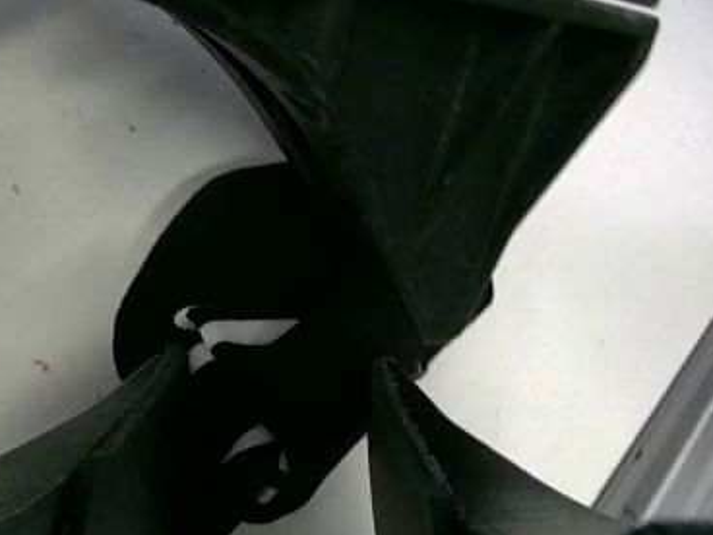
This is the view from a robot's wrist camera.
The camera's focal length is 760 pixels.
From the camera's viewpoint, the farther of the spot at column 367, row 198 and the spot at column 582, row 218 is the spot at column 582, row 218.
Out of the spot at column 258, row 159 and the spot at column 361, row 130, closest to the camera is the spot at column 361, row 130.
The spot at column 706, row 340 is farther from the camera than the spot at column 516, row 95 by 13.1 cm.
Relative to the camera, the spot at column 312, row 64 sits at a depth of 11.0 cm.
